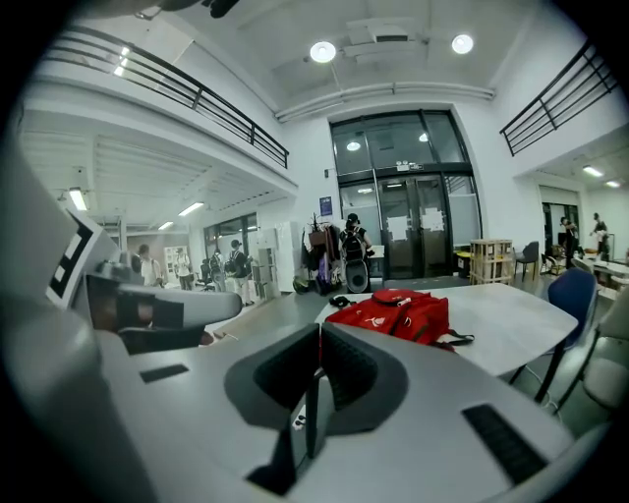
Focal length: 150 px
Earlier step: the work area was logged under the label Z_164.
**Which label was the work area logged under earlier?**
The work area was logged under the label Z_164.

**How much is the distance from the spot at (x=328, y=175) to the red backpack at (x=398, y=312) in m? Digits only.**
3.54

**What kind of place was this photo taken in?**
It is a bright indoor room with white walls, a high ceiling and railed upper levels.

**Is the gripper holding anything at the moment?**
Nothing, as far as can be seen.

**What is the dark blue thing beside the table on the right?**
It is a chair with a dark blue back.

**What distance is the red backpack at (x=398, y=312) from the camera at in m? Digits only.**
0.41

